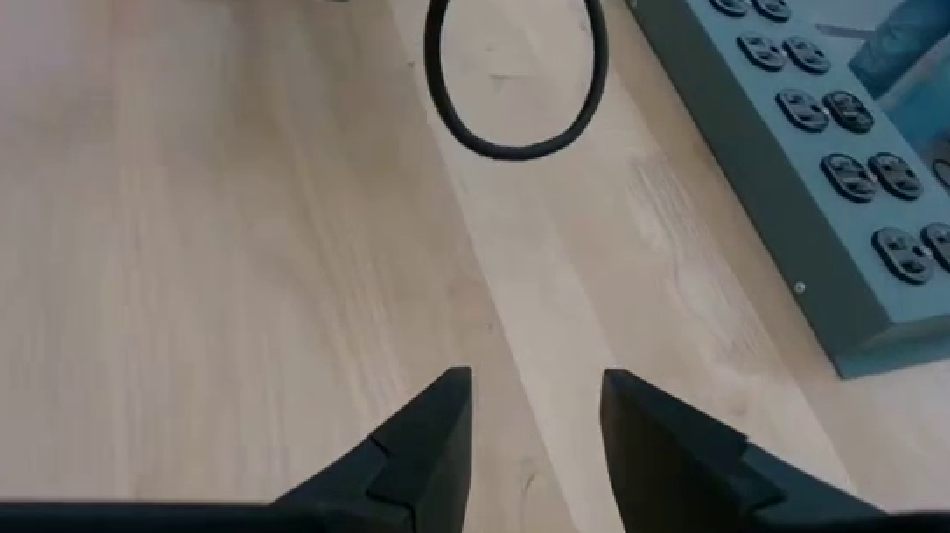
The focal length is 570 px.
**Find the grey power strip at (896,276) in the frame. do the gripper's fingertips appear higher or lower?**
In the frame, the gripper's fingertips appear lower than the grey power strip at (896,276).

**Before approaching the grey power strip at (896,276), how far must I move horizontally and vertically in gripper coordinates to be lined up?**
It's 18.8 centimeters right and 3.5 centimeters down.

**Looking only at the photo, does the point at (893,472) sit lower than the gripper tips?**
Yes.

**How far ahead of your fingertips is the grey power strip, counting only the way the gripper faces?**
16.3 centimeters.

